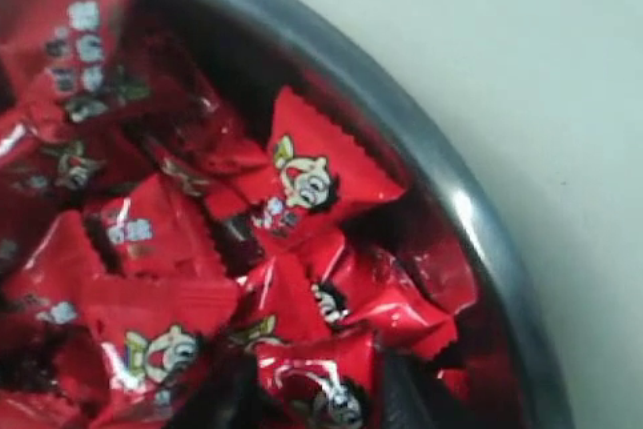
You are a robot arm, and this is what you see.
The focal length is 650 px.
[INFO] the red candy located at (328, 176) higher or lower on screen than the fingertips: higher
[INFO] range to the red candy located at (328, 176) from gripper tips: 4 centimeters
